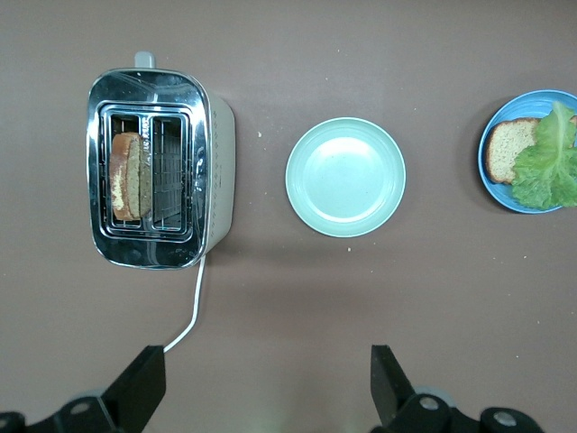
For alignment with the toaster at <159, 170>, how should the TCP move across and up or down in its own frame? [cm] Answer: 15.9cm left; 10.1cm up
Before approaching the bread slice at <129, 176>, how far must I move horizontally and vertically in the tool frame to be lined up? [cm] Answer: 17.4cm left; 9.2cm up
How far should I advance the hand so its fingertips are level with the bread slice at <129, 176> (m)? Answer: Approximately 0.238m
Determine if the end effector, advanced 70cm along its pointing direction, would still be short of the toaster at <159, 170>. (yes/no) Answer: No
